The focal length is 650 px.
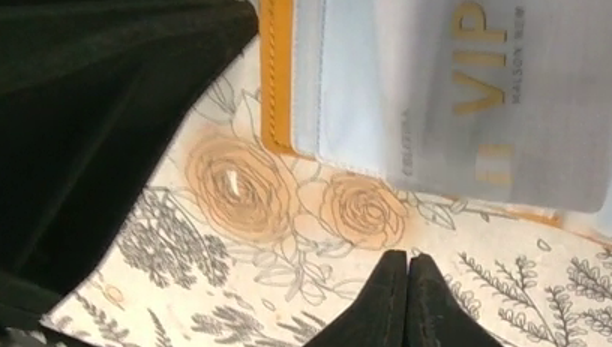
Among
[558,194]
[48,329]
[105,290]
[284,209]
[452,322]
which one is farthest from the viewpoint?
[48,329]

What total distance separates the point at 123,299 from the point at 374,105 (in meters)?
0.15

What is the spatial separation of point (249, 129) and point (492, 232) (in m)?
0.08

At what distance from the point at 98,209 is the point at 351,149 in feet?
0.20

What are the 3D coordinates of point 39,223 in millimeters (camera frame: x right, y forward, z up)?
(-49, 130, -9)

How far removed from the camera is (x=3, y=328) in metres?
0.14

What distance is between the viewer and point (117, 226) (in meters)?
0.15

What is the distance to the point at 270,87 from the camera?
174mm

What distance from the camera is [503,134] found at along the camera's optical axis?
146 mm

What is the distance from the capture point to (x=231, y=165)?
8.08 inches

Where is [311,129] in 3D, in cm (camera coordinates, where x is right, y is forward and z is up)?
(0.2, 17.0, 1.1)

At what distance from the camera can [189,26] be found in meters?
0.14

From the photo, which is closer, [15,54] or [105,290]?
[15,54]

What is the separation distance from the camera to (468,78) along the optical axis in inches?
5.63

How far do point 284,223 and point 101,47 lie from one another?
0.314ft

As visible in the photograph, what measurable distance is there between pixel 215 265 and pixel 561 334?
4.66 inches

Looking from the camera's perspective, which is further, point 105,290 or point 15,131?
point 105,290

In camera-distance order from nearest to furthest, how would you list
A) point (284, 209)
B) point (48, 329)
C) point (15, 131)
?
point (15, 131) < point (284, 209) < point (48, 329)

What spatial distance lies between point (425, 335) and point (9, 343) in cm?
8.8

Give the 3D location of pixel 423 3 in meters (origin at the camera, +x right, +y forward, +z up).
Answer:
(0.026, 0.139, 0.037)

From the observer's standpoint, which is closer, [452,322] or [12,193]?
[452,322]

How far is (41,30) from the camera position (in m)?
0.12

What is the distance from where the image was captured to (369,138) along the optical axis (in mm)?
162
